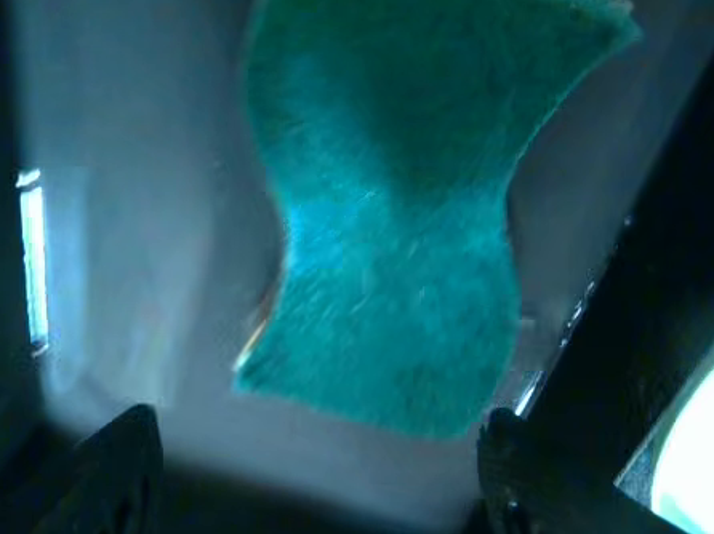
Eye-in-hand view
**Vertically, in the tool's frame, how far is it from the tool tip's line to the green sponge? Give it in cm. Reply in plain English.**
Should be 6.1cm up.

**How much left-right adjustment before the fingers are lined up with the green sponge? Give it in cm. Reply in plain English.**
1.9cm right, approximately.

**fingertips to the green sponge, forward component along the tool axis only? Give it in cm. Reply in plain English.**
Close to 3.4cm.

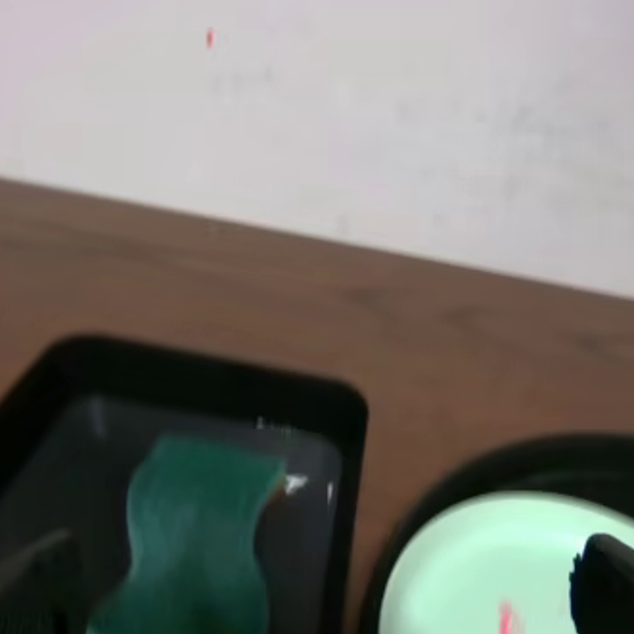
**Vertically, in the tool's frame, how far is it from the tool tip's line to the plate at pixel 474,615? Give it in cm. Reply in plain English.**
Should be 16.9cm down.

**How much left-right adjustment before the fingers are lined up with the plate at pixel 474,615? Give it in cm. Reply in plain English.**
6.7cm right, approximately.

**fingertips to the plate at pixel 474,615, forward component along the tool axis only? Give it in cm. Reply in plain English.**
Close to 13.5cm.

